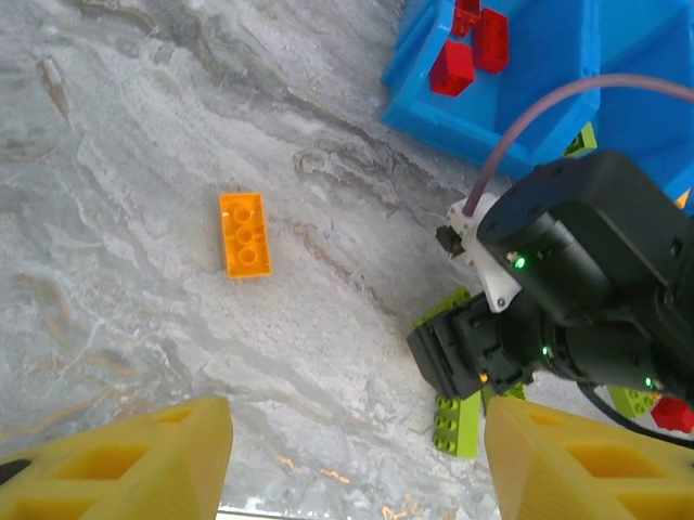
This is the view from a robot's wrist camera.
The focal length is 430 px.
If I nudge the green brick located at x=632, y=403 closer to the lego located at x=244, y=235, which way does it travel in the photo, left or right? left
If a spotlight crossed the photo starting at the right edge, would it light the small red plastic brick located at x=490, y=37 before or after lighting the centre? before
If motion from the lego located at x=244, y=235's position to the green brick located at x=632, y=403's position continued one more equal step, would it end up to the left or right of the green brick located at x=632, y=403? right
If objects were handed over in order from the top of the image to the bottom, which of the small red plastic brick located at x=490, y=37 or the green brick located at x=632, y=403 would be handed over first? the small red plastic brick
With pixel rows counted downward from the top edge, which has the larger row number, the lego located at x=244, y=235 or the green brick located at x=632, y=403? the green brick
